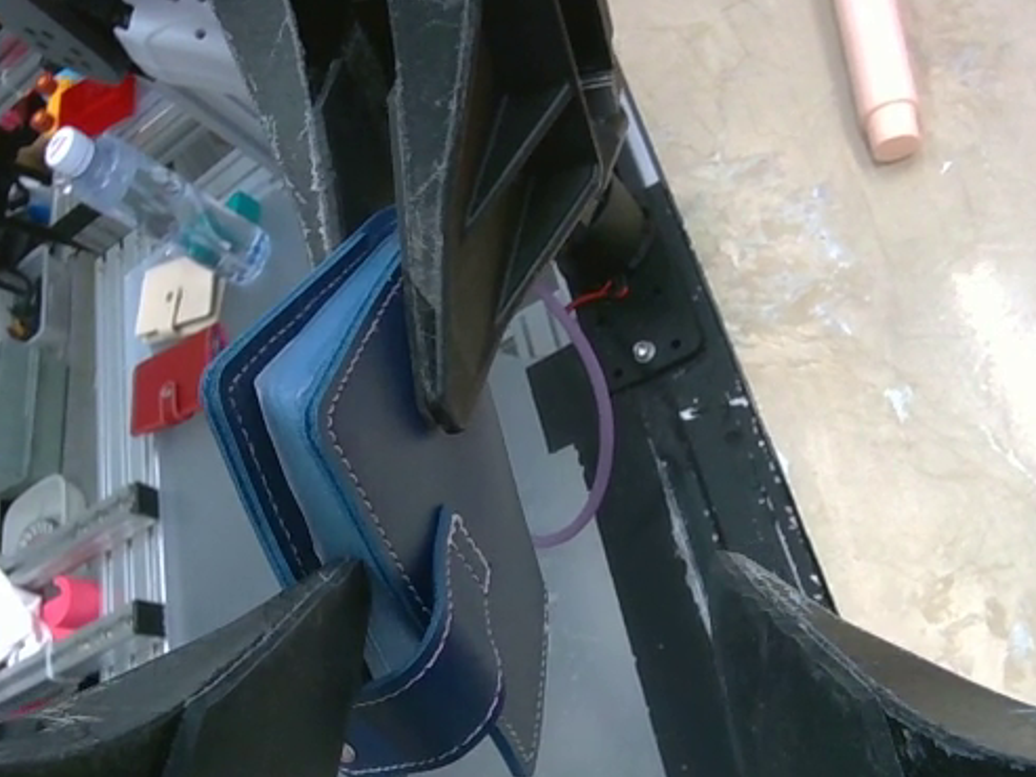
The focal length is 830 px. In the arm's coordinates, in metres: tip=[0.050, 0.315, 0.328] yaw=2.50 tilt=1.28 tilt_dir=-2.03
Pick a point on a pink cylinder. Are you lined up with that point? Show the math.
Pink cylinder: pixel (871, 38)
Where the gripper would land if lowered vertically: (865, 696)
Offset right in the image ≈ 0.056 m
Offset up in the image ≈ 0.349 m
Image right, in the arm's axes = (cos(yaw), sin(yaw)) = (cos(2.50), sin(2.50)) = (-0.801, 0.598)
Image up, in the arm's axes = (-sin(yaw), cos(yaw)) = (-0.598, -0.801)
Move = offset right * image right + offset up * image up = 0.056 * (-0.801, 0.598) + 0.349 * (-0.598, -0.801) = (-0.254, -0.246) m
Goal = tip + move = (0.050, 0.315) + (-0.254, -0.246) = (-0.204, 0.069) m
Distance to move = sqrt((-0.254)^2 + (-0.246)^2) = 0.354 m
Lined up (within 0.02 m)? 0.354 >= 0.02, so no
